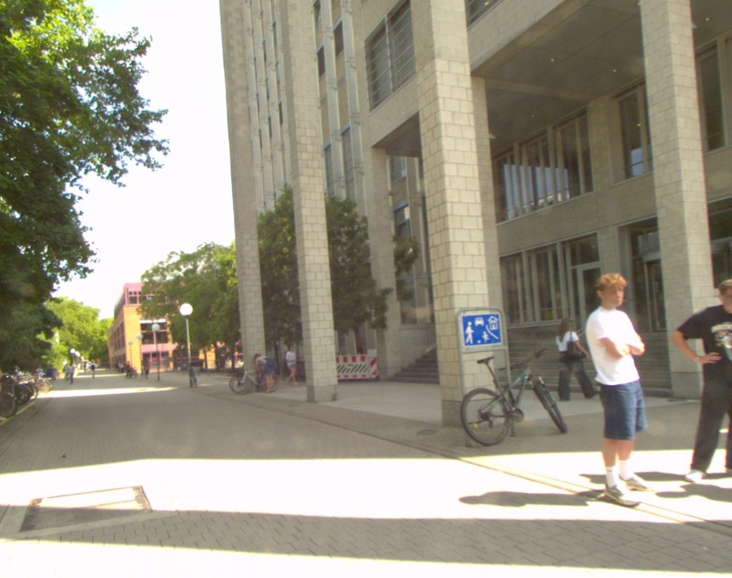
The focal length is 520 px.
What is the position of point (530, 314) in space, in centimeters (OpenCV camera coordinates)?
(612, 111, 2145)

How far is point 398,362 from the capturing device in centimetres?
2013

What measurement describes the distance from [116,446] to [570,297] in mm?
16758

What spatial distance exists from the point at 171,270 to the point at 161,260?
2.81 meters

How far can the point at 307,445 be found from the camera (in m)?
7.99

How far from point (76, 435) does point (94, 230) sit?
427 inches

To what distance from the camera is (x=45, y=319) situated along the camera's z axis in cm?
4829

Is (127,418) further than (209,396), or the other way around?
(209,396)

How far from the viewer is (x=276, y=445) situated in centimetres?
809

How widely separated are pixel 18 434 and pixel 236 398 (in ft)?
24.5

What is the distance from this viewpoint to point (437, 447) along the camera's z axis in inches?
295

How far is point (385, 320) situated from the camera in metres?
19.7

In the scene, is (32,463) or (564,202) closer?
(32,463)

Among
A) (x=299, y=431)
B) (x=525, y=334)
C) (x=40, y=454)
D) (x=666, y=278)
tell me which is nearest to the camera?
(x=40, y=454)

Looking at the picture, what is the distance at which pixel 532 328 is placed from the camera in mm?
21242

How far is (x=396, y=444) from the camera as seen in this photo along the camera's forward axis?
25.8 ft

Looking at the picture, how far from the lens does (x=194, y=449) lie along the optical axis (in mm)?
7922

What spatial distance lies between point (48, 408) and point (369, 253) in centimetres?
1320

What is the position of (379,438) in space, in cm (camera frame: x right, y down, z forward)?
(16, 241, 834)

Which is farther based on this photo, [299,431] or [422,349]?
[422,349]

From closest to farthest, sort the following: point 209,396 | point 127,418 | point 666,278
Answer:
point 666,278
point 127,418
point 209,396

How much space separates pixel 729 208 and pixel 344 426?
13656mm

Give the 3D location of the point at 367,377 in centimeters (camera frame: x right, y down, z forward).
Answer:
(-7, 359, 2088)
